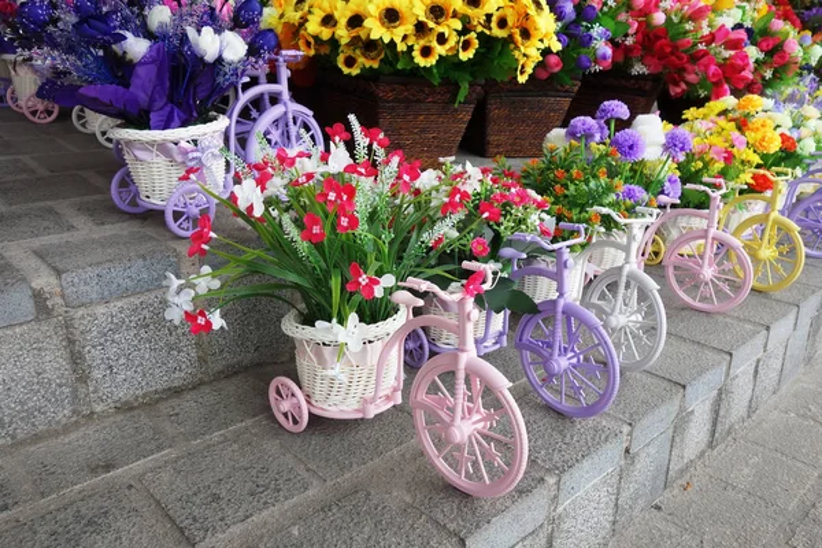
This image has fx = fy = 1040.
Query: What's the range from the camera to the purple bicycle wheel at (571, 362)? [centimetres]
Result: Roughly 111.1cm from the viewpoint.
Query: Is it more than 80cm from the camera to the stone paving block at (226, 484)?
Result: Yes.
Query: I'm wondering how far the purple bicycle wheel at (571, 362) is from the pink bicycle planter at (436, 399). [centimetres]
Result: Looks like 18.7cm.
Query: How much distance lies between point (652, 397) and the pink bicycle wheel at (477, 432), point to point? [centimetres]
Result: Approximately 29.7cm.
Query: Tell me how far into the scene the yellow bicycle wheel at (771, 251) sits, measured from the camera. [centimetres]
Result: Somewhere near 148.8cm.
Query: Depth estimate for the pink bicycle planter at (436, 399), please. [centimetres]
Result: Looks like 99.8cm.
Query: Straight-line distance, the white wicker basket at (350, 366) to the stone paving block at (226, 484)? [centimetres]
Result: Roughly 16.5cm in a straight line.
